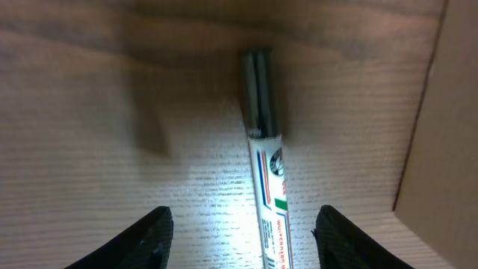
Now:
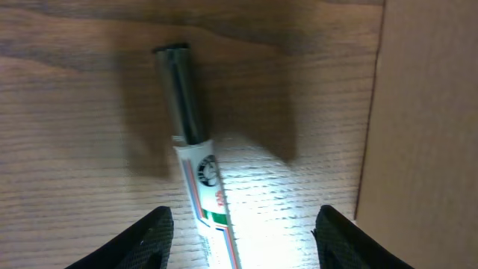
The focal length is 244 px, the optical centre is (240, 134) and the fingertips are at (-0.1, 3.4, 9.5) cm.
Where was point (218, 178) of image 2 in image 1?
[284, 169]
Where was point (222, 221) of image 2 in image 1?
[284, 207]
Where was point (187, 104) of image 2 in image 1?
[264, 102]
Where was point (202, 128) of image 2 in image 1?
[275, 124]
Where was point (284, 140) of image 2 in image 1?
[340, 137]
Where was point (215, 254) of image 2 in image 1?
[275, 236]
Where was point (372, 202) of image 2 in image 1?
[413, 196]
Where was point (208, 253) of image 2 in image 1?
[269, 236]
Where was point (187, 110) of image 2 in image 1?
[264, 106]
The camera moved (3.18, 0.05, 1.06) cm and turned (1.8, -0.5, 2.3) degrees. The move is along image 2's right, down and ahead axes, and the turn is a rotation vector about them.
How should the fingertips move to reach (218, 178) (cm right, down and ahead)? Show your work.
Match in image 1: (284, 169)
Lens distortion: small
Corrected for the turn = (284, 169) rotated by (-1.8, 0.5, -2.3) degrees = (288, 175)
Parallax in x = 288 - 218 = 70 px
Pixels from centre = 288 - 240 = 48 px
Depth = (focal length · move right - pixels from centre · move ahead) / parallax = (244 · 3.18 - 48 · 1.06) / 70 = (775.92 - 50.88) / 70 = 725.04 / 70 = 10.4 cm
Right of the camera = (x - centre x) · depth / focal length = (218 - 240) · 10.4 / 244 = -0.9 cm
Down from the camera = (y - centre y) · depth / focal length = (178 - 134) · 10.4 / 244 = 1.9 cm
From the fingertips = (right, down, depth) - fingertips = (-0.9, 1.9, 10.4) - (-0.1, 3.4, 9.5) = (-0.8, -1.5, 0.9) cm
Between the fingers? maybe
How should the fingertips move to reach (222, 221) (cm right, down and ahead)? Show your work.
Match in image 1: (284, 207)
Lens distortion: small
Corrected for the turn = (284, 207) rotated by (-1.8, 0.5, -2.3) degrees = (290, 214)
Parallax in x = 290 - 222 = 68 px
Pixels from centre = 290 - 240 = 50 px
Depth = (focal length · move right - pixels from centre · move ahead) / parallax = (244 · 3.18 - 50 · 1.06) / 68 = (775.92 - 53) / 68 = 722.92 / 68 = 10.6 cm
Right of the camera = (x - centre x) · depth / focal length = (222 - 240) · 10.6 / 244 = -0.8 cm
Down from the camera = (y - centre y) · depth / focal length = (221 - 134) · 10.6 / 244 = 3.8 cm
From the fingertips = (right, down, depth) - fingertips = (-0.8, 3.8, 10.6) - (-0.1, 3.4, 9.5) = (-0.7, 0.4, 1.1) cm
Between the fingers? maybe
